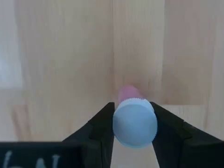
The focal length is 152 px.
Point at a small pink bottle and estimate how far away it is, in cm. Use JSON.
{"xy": [133, 118], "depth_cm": 8.4}
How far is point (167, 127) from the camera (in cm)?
7.3
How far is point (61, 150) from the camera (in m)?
0.034
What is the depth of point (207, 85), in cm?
14.9
